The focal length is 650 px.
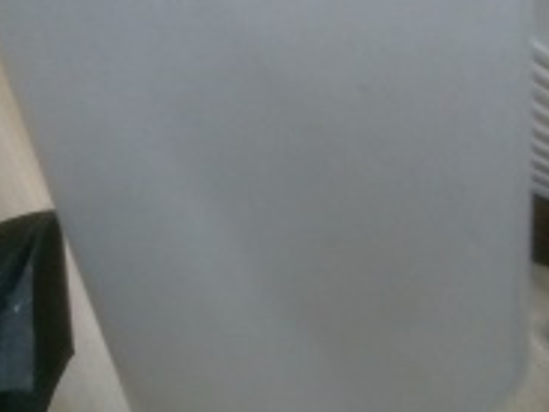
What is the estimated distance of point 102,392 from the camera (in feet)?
0.53

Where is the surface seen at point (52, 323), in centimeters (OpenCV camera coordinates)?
(-2.9, 1.5, 8.5)

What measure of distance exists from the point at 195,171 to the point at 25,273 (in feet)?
0.10

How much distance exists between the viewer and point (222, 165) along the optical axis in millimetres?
63

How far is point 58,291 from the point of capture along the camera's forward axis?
0.09 m

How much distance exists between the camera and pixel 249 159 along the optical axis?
6.2 centimetres

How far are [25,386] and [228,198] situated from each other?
0.03 m

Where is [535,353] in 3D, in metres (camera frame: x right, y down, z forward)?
(0.076, 0.043, 0.191)

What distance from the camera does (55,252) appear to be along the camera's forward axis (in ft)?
0.29

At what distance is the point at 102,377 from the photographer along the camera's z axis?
164 millimetres

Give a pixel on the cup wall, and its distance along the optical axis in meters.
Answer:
(252,138), 0.062 meters

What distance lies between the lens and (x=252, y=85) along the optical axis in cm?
6.0

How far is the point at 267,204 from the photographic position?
0.06m

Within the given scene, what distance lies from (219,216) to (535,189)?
18.5cm
